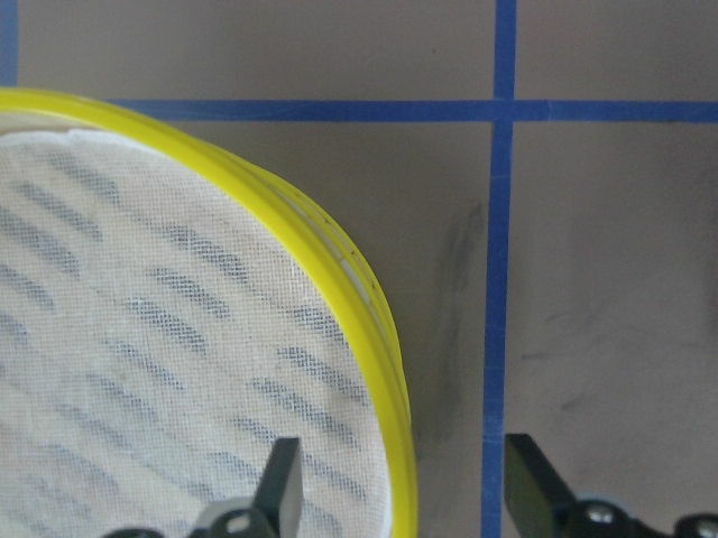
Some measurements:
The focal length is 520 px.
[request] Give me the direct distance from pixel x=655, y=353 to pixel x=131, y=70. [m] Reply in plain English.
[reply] Taking depth into account, pixel x=655, y=353 and pixel x=131, y=70 are 0.290 m apart.
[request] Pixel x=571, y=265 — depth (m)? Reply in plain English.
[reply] Measured from the camera, pixel x=571, y=265 is 0.251 m away.
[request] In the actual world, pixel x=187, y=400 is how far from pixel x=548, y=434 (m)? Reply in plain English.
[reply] The segment joining pixel x=187, y=400 and pixel x=548, y=434 has a length of 0.175 m.
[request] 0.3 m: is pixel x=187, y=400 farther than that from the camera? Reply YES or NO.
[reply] NO
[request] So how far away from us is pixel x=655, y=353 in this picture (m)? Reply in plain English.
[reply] Pixel x=655, y=353 sits 0.252 m from the camera.
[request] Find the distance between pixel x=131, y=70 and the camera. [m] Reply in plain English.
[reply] The image puts pixel x=131, y=70 at a depth of 0.250 m.
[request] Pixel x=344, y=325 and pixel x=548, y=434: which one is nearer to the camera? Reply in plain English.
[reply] From the camera's viewpoint, the closer of pixel x=344, y=325 and pixel x=548, y=434 is pixel x=344, y=325.
